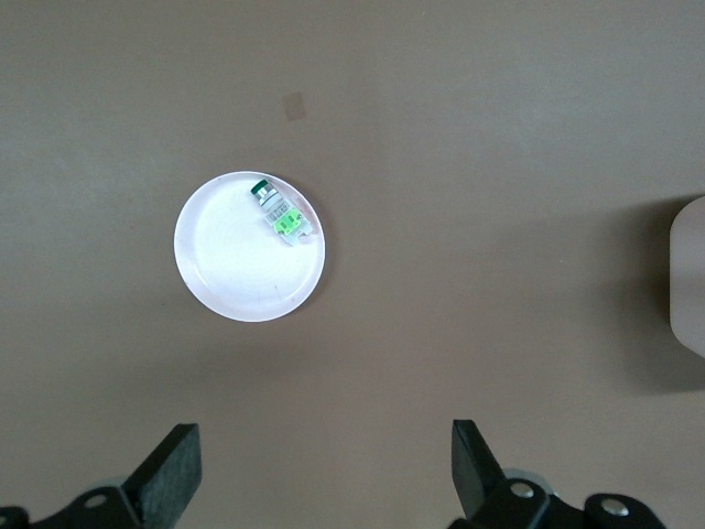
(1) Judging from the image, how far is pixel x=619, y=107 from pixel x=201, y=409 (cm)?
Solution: 65.2 cm
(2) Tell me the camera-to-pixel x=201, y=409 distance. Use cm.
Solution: 58.1 cm
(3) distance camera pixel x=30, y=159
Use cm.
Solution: 52.7 cm
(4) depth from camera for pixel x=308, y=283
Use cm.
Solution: 53.3 cm
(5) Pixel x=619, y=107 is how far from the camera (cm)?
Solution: 49.8 cm
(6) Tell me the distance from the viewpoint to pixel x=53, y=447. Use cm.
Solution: 59.5 cm
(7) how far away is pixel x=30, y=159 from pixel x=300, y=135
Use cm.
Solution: 34.0 cm
